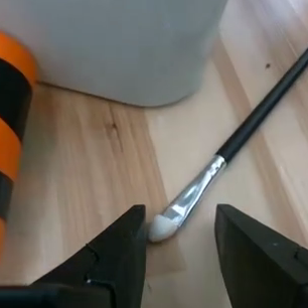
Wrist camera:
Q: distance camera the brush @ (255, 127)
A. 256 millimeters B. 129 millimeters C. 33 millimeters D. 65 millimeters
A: B. 129 millimeters
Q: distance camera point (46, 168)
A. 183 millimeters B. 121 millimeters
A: B. 121 millimeters
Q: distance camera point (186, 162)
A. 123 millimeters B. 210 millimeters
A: A. 123 millimeters
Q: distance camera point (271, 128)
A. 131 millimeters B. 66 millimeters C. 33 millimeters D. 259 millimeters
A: A. 131 millimeters
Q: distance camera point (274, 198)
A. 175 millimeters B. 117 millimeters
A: B. 117 millimeters
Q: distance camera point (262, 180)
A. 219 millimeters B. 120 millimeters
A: B. 120 millimeters
